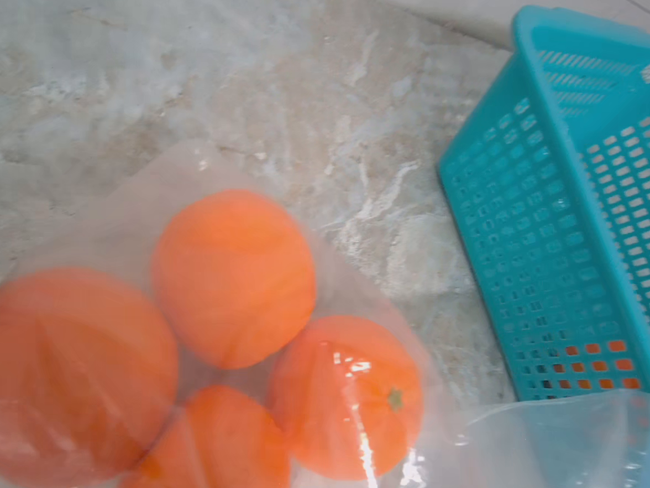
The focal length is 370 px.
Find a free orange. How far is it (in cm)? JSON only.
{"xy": [346, 383], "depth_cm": 16.1}
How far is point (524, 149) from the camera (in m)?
0.24
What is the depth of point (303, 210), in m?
0.25
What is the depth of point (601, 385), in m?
0.23
